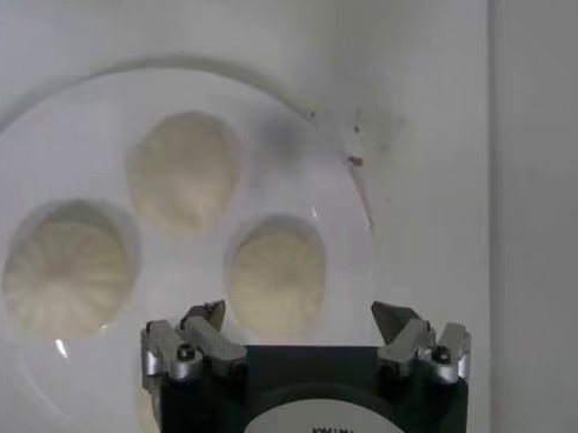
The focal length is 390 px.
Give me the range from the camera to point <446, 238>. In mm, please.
373 millimetres
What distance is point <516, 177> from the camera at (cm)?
40.0 centimetres
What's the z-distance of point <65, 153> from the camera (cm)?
27.4 centimetres
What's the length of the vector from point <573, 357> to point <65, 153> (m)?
0.467 metres
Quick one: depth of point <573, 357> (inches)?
14.3 inches
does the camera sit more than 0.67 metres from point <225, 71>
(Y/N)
N
